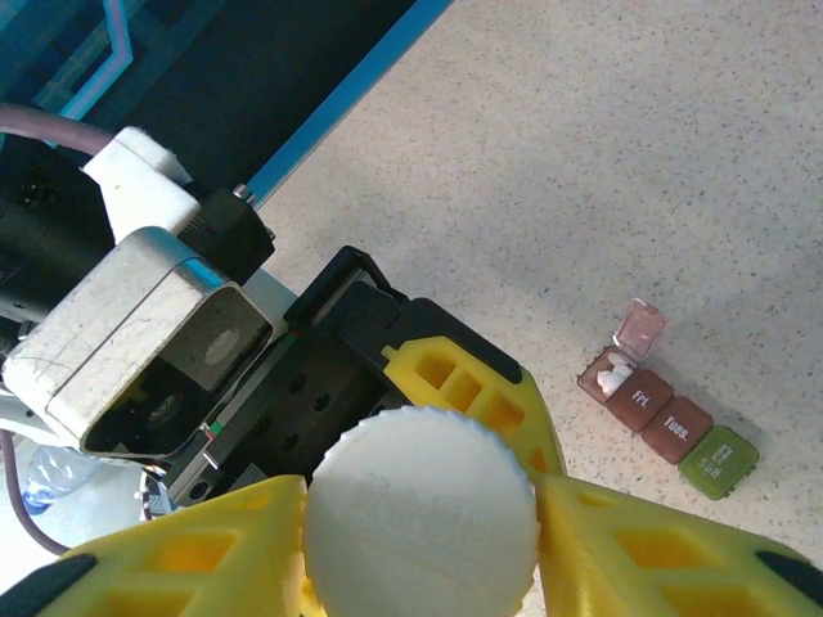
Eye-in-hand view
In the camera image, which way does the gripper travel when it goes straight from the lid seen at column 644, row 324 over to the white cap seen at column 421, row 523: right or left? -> Left.
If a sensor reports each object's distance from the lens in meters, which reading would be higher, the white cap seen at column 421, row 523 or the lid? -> The lid.
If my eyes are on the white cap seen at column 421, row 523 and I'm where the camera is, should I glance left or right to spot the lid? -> Right.
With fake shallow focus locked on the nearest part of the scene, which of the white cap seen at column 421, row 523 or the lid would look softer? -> The lid.
